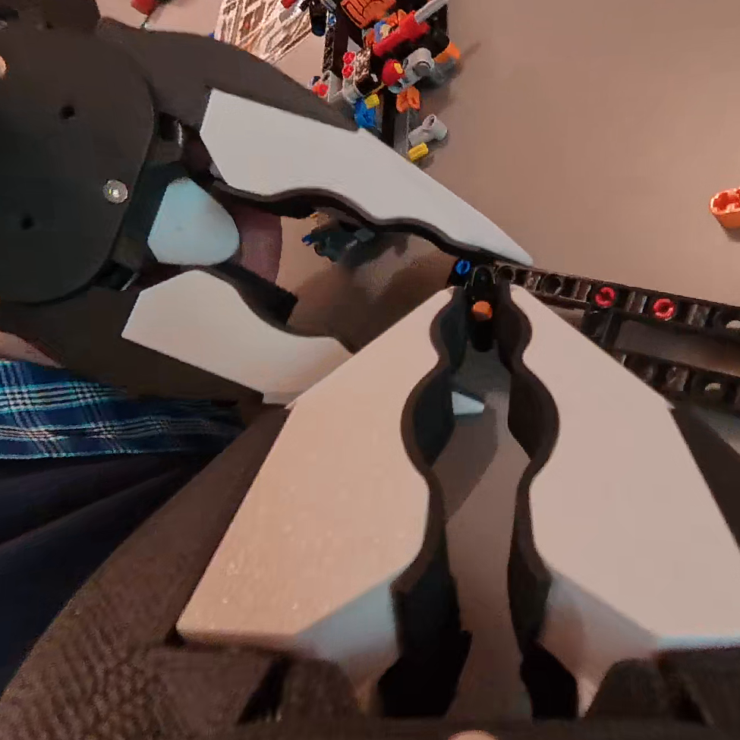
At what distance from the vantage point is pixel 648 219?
0.165m

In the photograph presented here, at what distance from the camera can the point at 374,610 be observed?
0.069m

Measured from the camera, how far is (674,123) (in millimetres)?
167

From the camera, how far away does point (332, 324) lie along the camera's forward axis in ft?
0.898

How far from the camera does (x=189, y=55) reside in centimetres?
17.6

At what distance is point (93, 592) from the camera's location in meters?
0.075

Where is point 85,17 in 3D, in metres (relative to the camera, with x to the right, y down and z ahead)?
(-0.476, -0.629, 1.171)

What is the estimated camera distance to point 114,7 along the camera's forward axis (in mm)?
1044

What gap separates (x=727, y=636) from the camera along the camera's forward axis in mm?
59

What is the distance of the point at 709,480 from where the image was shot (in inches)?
2.96
